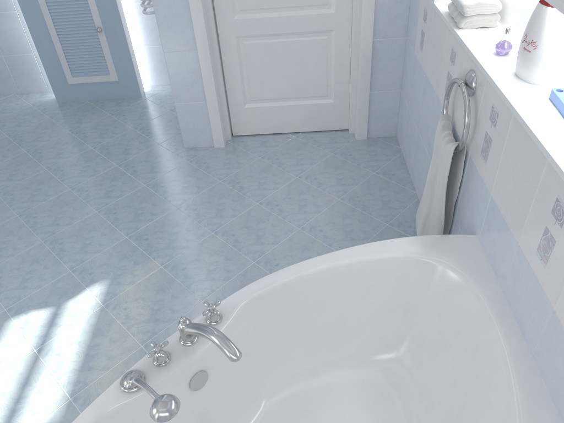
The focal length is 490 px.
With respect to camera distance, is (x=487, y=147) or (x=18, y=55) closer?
(x=487, y=147)

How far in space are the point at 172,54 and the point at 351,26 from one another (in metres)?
1.08

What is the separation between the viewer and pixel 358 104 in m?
3.10

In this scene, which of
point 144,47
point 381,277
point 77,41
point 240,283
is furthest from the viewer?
point 144,47

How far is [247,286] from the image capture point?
1746mm

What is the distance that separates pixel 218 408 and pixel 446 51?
5.64 ft

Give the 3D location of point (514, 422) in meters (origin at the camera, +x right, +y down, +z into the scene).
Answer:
(0.63, 0.57, 1.33)

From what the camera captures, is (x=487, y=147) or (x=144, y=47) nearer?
(x=487, y=147)

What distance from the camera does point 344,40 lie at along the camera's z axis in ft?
9.74

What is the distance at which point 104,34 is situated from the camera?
3625 millimetres

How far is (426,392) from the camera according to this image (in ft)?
5.89

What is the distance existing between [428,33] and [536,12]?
93 cm

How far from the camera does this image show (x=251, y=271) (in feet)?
7.92

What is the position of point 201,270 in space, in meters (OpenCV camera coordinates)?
(-0.40, 0.29, 2.44)

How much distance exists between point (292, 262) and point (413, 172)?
37.5 inches

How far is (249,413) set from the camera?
5.91 ft

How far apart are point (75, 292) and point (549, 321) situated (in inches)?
79.8

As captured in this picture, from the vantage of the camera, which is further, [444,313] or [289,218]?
[289,218]

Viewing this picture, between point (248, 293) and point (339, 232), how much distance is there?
3.21 feet

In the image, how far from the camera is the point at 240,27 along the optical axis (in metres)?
2.91

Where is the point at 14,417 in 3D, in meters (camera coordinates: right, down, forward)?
(-1.04, 0.80, 1.90)

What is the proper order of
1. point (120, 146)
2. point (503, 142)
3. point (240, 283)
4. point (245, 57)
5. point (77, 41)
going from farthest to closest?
point (77, 41) → point (120, 146) → point (245, 57) → point (240, 283) → point (503, 142)

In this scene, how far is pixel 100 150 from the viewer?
337 cm
